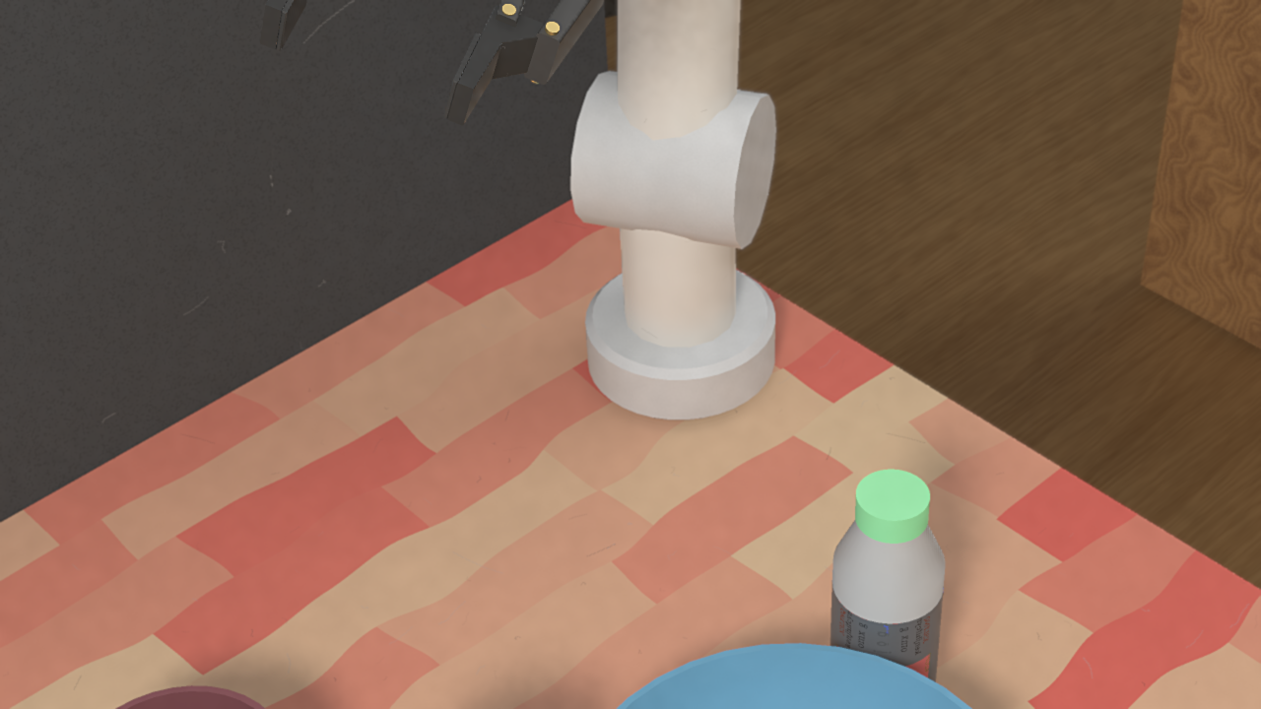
1. Roughly how far is pixel (x=612, y=304) from the bottle at (x=890, y=575) in the actual scene? I need it in cm.
29.5
2. Is pixel (x=632, y=110) more in the foreground than the bottle at (x=890, y=575)? Answer yes or no.
No
3. Does pixel (x=766, y=672) lie beyond 40 cm of the camera? Answer yes or no.
Yes
